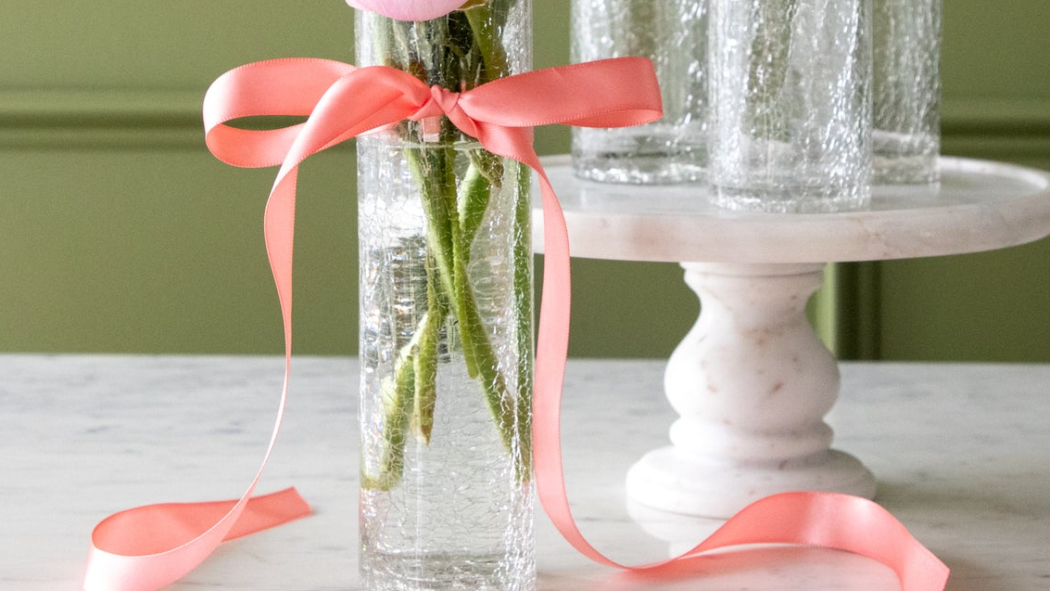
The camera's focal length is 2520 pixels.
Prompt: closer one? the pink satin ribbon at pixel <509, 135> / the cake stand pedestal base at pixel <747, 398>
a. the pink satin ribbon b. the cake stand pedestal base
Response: a. the pink satin ribbon

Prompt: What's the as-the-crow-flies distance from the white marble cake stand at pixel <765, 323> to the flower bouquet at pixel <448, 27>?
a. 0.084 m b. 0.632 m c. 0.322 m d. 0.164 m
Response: d. 0.164 m

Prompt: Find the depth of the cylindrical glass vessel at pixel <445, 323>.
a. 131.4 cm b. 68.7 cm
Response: b. 68.7 cm

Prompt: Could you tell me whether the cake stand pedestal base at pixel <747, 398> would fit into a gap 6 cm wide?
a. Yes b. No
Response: b. No

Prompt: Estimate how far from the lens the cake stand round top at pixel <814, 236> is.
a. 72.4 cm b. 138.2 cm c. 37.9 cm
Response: a. 72.4 cm

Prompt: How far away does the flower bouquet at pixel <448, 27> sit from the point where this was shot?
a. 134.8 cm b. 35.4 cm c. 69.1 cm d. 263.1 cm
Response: c. 69.1 cm

